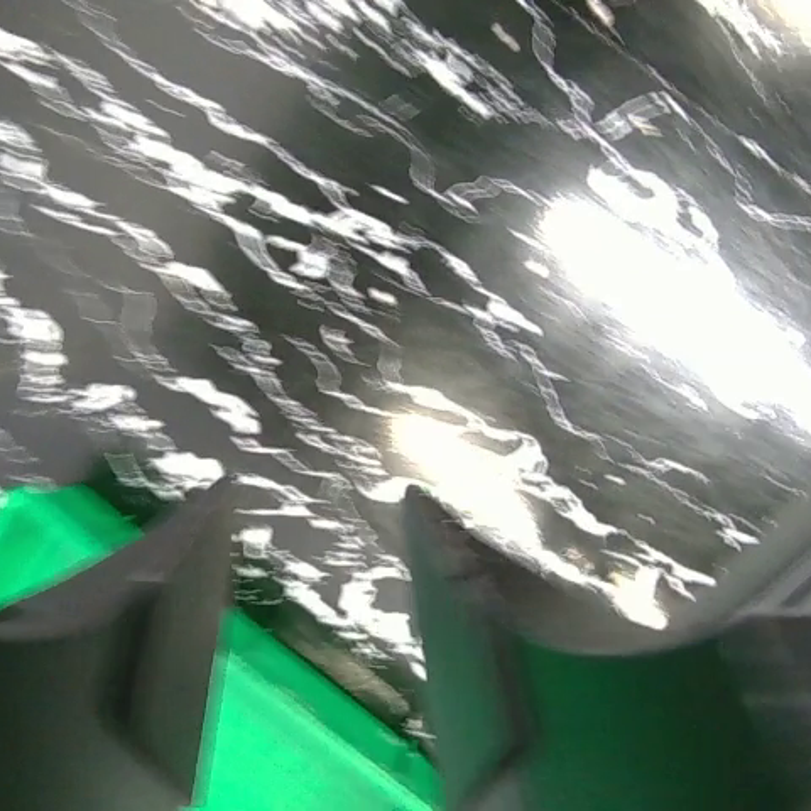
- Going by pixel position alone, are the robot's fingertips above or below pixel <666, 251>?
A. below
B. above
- A
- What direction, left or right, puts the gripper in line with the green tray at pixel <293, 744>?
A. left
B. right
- A
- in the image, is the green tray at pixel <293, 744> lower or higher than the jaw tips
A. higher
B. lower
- B
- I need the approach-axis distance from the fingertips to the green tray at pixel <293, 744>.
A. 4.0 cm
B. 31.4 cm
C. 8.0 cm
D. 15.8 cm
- A
